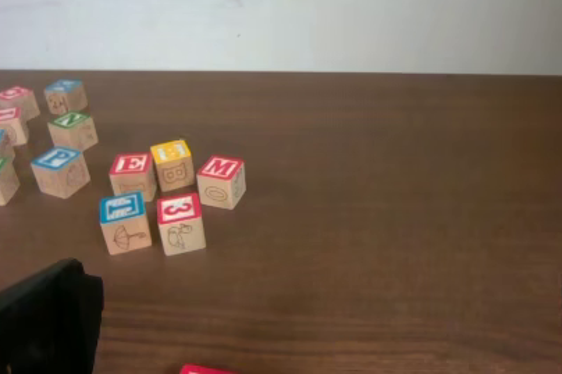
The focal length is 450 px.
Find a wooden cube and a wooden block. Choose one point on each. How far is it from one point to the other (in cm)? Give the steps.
Wooden cube: at (123, 209), depth ≈ 32.8 cm
Wooden block: at (221, 173), depth ≈ 36.9 cm
Offset across the image ≈ 6.8 cm
Depth offset = 36.9 - 32.8 = 4.1 cm
Total distance = √(offset across the image² + depth offset²) = √(6.8² + 4.1²) = 7.9 cm
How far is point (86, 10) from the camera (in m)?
0.594
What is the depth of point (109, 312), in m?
0.288
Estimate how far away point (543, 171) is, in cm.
42.7
